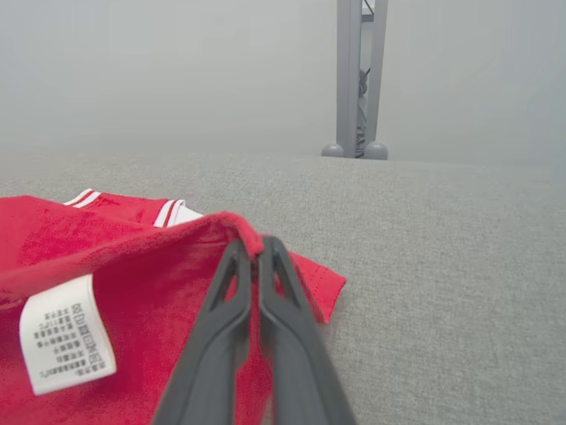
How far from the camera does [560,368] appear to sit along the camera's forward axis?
0.628 feet

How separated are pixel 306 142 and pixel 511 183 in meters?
0.41

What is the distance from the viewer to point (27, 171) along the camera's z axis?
0.42 meters

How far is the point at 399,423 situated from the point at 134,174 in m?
0.33

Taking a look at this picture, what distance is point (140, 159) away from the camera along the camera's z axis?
1.400ft

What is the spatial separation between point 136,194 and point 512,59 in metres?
0.54

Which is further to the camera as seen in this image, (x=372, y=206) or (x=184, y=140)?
(x=184, y=140)

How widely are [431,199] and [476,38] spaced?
14.40 inches

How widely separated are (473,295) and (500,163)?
506 mm

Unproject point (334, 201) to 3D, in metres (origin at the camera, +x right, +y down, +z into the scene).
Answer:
(0.041, -0.009, 0.323)

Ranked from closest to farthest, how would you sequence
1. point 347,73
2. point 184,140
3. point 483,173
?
point 483,173
point 347,73
point 184,140

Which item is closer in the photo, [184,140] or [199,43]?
[199,43]

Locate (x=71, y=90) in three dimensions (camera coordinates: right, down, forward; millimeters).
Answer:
(-432, -248, 752)

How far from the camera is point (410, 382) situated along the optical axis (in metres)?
0.19

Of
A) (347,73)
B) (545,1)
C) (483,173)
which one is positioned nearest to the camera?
(483,173)

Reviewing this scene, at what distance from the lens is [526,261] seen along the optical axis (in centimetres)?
25.3

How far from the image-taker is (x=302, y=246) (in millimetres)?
273

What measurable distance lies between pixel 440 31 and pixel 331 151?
9.62 inches

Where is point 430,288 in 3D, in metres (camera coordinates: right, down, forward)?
(0.086, 0.045, 0.236)

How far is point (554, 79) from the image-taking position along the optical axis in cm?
56.7

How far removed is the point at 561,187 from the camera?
331mm

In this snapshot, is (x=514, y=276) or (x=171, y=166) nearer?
(x=514, y=276)

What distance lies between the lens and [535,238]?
272mm
